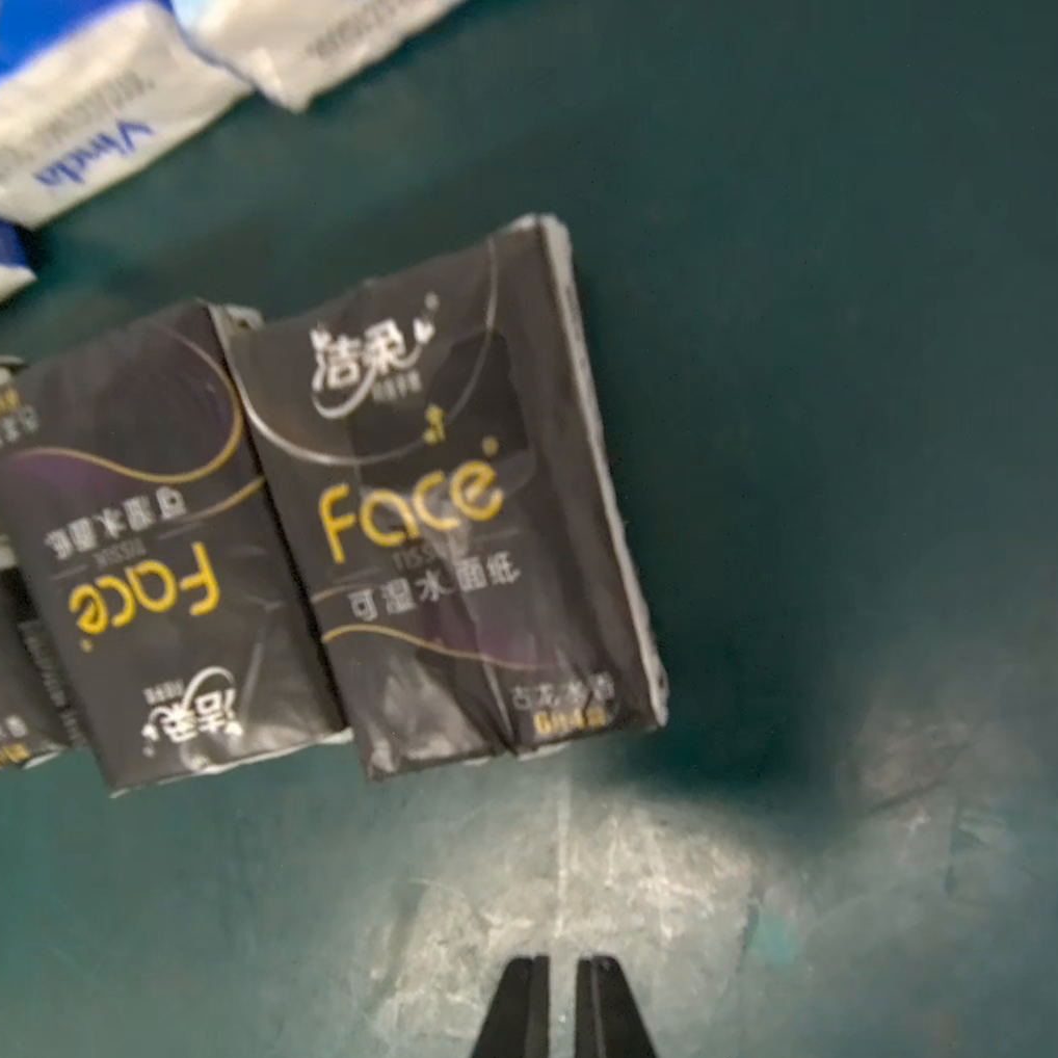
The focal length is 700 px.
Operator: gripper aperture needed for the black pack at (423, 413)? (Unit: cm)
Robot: I'd estimate 4.5 centimeters.
